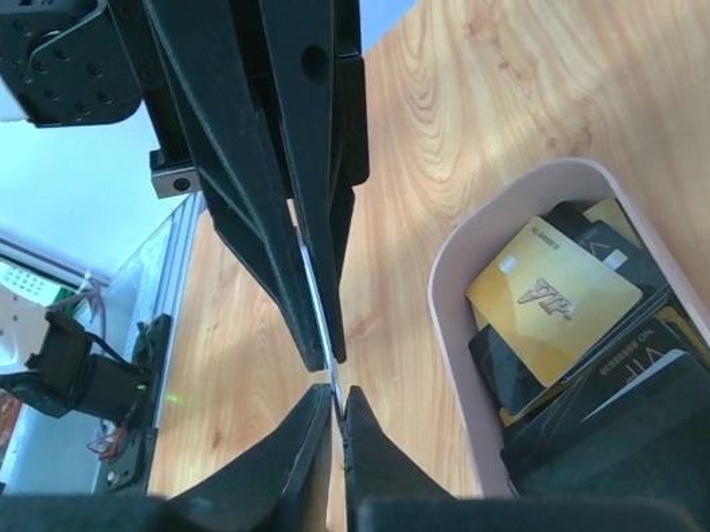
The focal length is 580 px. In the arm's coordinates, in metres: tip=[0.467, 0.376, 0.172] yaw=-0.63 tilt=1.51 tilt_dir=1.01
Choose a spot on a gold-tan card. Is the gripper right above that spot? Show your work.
Gold-tan card: pixel (551, 298)
Going straight down, the gripper lands at: (587, 516)
Error right in the image ≈ 0.016 m (measured parallel to the ground, though from here the point appears left of the landing spot)
Error up in the image ≈ 0.087 m
Image right, in the arm's axes = (cos(yaw), sin(yaw)) = (cos(-0.63), sin(-0.63)) = (0.808, -0.589)
Image up, in the arm's axes = (-sin(yaw), cos(yaw)) = (0.589, 0.808)
Move = error right × image right + error up × image up = 0.016 × (0.808, -0.589) + 0.087 × (0.589, 0.808) = (0.064, 0.061) m
Goal = tip + move = (0.467, 0.376) + (0.064, 0.061) = (0.531, 0.437) m
Distance to move = √(0.064² + 0.061²) = 0.088 m
Lined up (within 0.02 m)? 0.088 ≥ 0.02, so no
